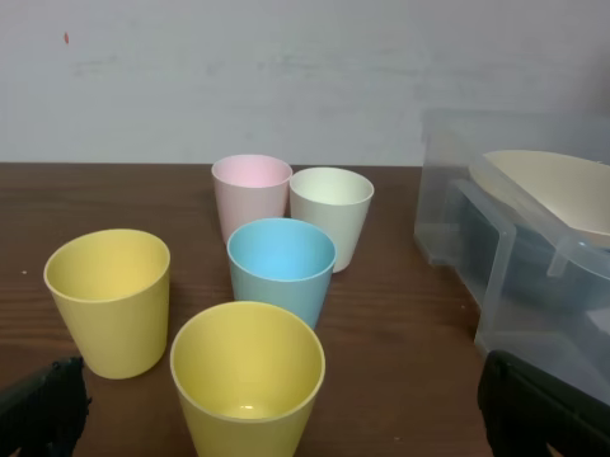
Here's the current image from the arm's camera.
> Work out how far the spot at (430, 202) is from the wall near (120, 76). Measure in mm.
About 408 millimetres
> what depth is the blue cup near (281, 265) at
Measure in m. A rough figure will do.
About 0.33 metres
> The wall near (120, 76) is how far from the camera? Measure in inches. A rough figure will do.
About 20 inches
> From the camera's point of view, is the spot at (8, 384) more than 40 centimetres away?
No
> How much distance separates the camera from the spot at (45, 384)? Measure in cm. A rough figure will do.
About 8 centimetres
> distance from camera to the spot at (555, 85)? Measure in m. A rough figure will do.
About 0.59 metres
